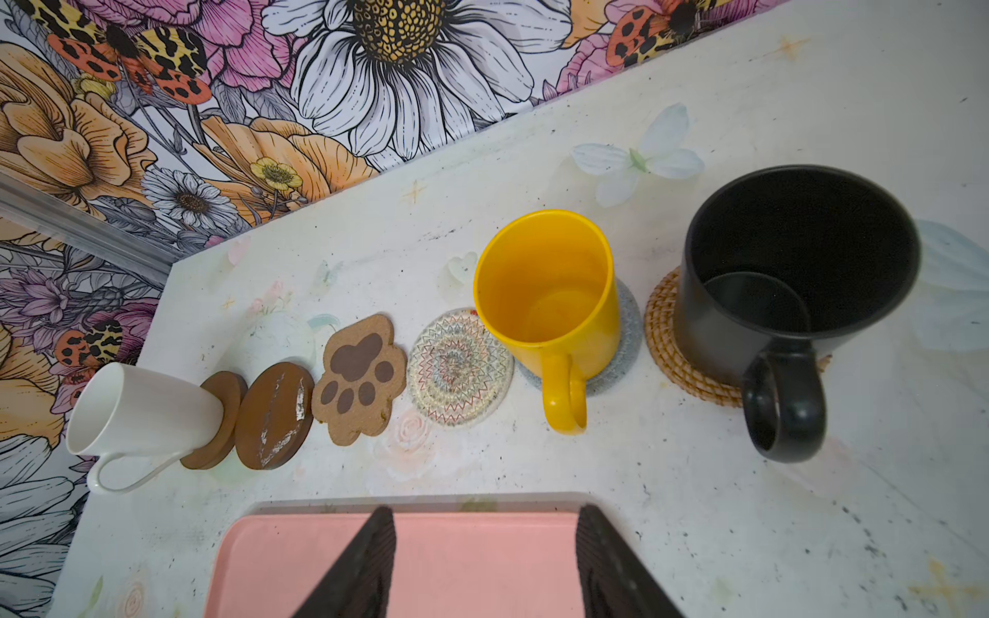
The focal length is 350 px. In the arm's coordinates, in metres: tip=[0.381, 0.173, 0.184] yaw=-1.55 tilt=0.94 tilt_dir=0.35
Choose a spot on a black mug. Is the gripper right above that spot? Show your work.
Black mug: pixel (801, 252)
Going straight down, the gripper lands at: (583, 500)
Error right in the image ≈ 0.142 m
Error up in the image ≈ 0.120 m
Image right, in the arm's axes = (cos(yaw), sin(yaw)) = (cos(-1.55), sin(-1.55)) = (0.021, -1.000)
Image up, in the arm's axes = (-sin(yaw), cos(yaw)) = (1.000, 0.021)
Move = error right × image right + error up × image up = 0.142 × (0.021, -1.000) + 0.120 × (1.000, 0.021) = (0.123, -0.139) m
Target = tip + move = (0.381, 0.173) + (0.123, -0.139) = (0.504, 0.034) m
Length of the move = √(0.123² + (-0.139)²) = 0.186 m
Lined up (within 0.02 m)? 0.186 ≥ 0.02, so no
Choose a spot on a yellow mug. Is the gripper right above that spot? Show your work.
Yellow mug: pixel (554, 250)
Going straight down, the gripper lands at: (583, 500)
Error right in the image ≈ 0.009 m (as if seen from straight overhead; perspective puts the point's pixel left of the landing spot)
Error up in the image ≈ 0.147 m
Image right, in the arm's axes = (cos(yaw), sin(yaw)) = (cos(-1.55), sin(-1.55)) = (0.021, -1.000)
Image up, in the arm's axes = (-sin(yaw), cos(yaw)) = (1.000, 0.021)
Move = error right × image right + error up × image up = 0.009 × (0.021, -1.000) + 0.147 × (1.000, 0.021) = (0.147, -0.006) m
Target = tip + move = (0.381, 0.173) + (0.147, -0.006) = (0.528, 0.167) m
Length of the move = √(0.147² + (-0.006)²) = 0.147 m
Lined up (within 0.02 m)? 0.147 ≥ 0.02, so no
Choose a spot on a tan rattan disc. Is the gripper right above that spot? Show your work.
Tan rattan disc: pixel (685, 376)
Going straight down, the gripper lands at: (583, 500)
Error right in the image ≈ 0.078 m
Error up in the image ≈ 0.072 m
Image right, in the arm's axes = (cos(yaw), sin(yaw)) = (cos(-1.55), sin(-1.55)) = (0.021, -1.000)
Image up, in the arm's axes = (-sin(yaw), cos(yaw)) = (1.000, 0.021)
Move = error right × image right + error up × image up = 0.078 × (0.021, -1.000) + 0.072 × (1.000, 0.021) = (0.074, -0.076) m
Target = tip + move = (0.381, 0.173) + (0.074, -0.076) = (0.455, 0.097) m
Length of the move = √(0.074² + (-0.076)²) = 0.106 m
Lined up (within 0.02 m)? 0.106 ≥ 0.02, so no
